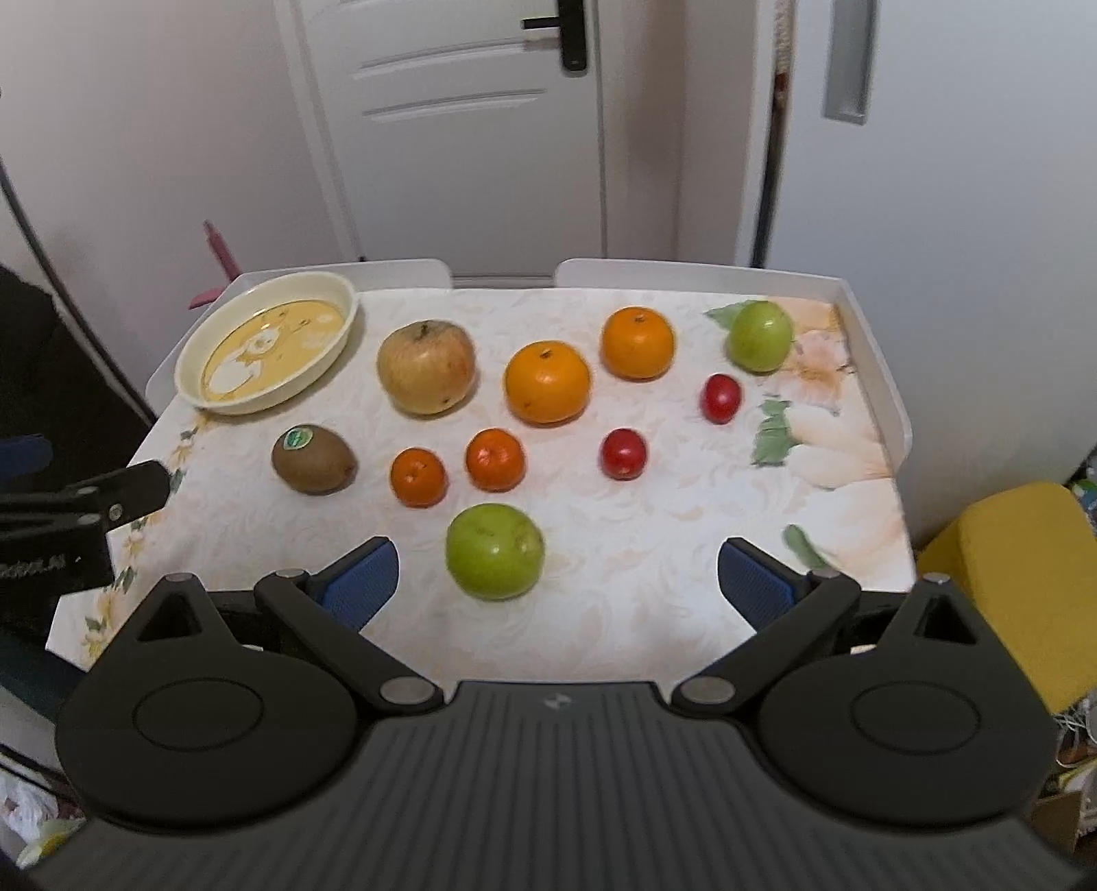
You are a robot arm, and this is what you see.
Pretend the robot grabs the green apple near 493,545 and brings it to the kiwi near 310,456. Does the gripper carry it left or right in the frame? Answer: Left
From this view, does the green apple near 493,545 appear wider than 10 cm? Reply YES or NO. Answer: NO
